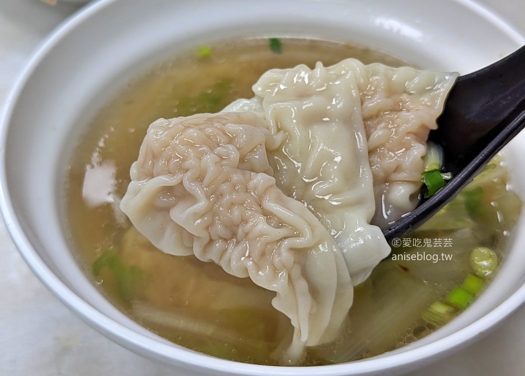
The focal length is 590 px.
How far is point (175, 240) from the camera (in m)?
0.142
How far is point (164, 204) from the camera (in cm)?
14.1
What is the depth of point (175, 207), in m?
0.138
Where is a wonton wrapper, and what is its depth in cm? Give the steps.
Location: (239, 217)
Edge pixels: (148, 129), (344, 318)
Size in the image = √((344 − 148)² + (318 − 129)²) = 272 px
Real size ≈ 6.3 cm
Depth = focal length × real size ÷ size in the image = 590 × 6.3 ÷ 272 = 13.7 cm
